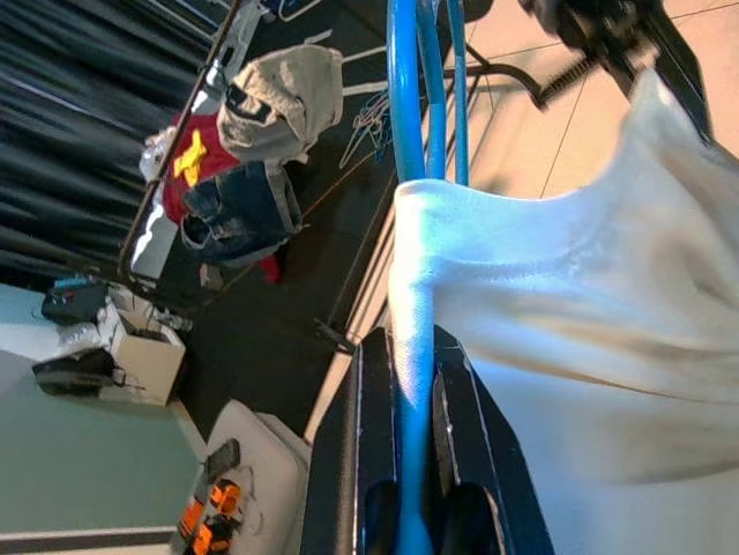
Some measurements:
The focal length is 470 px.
(1) Can you tell how far the point at (682, 44) is from the camera?
A) 240 millimetres B) 422 millimetres
Solution: A) 240 millimetres
(2) Could you estimate how far the point at (527, 495) is from the camera?
A) 65 millimetres B) 132 millimetres C) 93 millimetres D) 46 millimetres
Solution: A) 65 millimetres
(3) Depth to the point at (314, 127), please.
A) 738 millimetres B) 1110 millimetres
Solution: B) 1110 millimetres
(4) So how far away from us is the point at (499, 517) in this picture?
A) 104 millimetres B) 62 millimetres C) 37 millimetres
Solution: B) 62 millimetres
